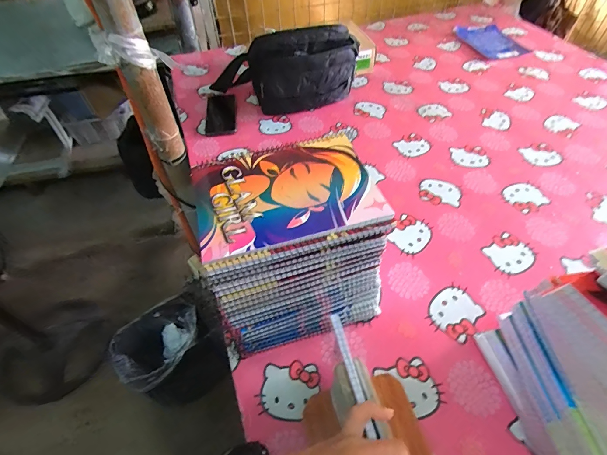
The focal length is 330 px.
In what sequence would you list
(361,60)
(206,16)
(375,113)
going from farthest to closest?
(206,16) → (361,60) → (375,113)

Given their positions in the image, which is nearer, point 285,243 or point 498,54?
point 285,243

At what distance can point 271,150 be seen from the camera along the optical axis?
0.418m

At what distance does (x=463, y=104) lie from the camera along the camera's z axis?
2.841 feet

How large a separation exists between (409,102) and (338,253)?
67.8 centimetres

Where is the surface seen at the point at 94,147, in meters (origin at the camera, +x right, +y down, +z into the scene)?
(-1.127, -0.430, 1.787)

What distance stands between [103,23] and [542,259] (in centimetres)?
80.9

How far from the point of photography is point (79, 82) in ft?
4.847

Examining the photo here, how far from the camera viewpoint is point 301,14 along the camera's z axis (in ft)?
3.883

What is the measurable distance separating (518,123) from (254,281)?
2.600 ft

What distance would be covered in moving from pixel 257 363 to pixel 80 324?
4.151ft

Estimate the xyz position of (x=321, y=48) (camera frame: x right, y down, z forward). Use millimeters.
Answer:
(42, -416, 772)

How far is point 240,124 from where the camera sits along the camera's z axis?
82.5 cm

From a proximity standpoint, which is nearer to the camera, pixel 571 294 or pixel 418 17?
pixel 571 294

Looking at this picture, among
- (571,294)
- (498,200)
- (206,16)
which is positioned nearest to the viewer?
(571,294)

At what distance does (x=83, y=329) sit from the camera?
1375 mm

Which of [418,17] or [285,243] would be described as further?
[418,17]

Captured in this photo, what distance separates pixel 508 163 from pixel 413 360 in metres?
0.499

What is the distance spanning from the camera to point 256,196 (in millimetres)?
370

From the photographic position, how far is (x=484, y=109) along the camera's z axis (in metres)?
0.848

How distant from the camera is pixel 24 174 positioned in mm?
1762

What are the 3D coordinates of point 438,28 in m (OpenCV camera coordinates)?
(0.477, -0.702, 1.170)

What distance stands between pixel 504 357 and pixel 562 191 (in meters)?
0.418
